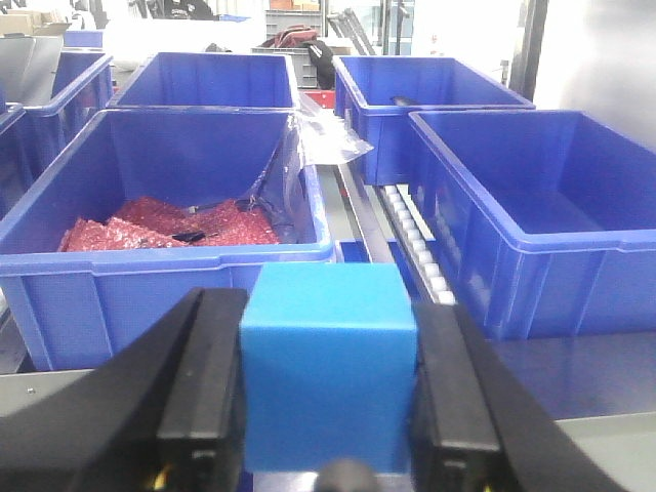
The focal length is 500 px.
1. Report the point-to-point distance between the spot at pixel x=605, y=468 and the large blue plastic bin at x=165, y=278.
around 42.8 cm
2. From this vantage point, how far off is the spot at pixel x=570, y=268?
around 56.3 cm
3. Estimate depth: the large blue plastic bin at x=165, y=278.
around 51.3 cm
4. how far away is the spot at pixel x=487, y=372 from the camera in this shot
around 9.1 cm
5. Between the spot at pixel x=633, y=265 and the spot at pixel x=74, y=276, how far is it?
around 59.5 cm
